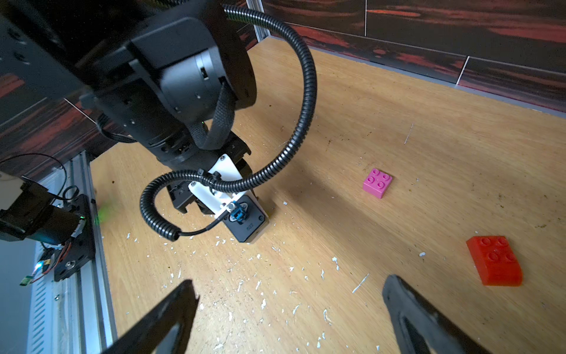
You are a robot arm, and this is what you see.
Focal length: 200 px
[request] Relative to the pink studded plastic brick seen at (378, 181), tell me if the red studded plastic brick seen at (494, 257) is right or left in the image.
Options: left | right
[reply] right
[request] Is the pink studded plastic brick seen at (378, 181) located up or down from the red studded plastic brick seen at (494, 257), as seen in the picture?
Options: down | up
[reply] up
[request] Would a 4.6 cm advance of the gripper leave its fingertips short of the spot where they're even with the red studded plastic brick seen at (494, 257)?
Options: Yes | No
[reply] Yes
